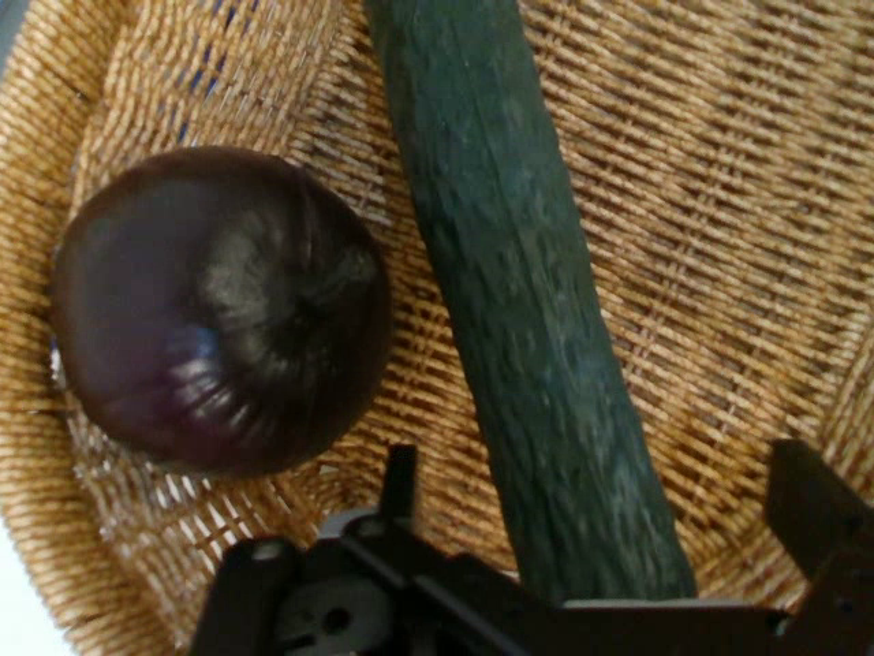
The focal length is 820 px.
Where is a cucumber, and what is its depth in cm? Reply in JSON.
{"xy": [533, 315], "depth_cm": 18.2}
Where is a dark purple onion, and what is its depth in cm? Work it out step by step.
Position in the image: (217, 309)
Edge pixels: (52, 326), (390, 298)
Apparent span = √((390 - 52)² + (326 - 298)²) = 339 px
Real span ≈ 7.6 cm
Depth = focal length · real span / apparent span = 820 · 7.6 / 339 = 18.4 cm
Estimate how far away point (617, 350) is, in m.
0.23
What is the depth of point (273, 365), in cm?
18.1
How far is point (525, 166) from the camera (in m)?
0.19
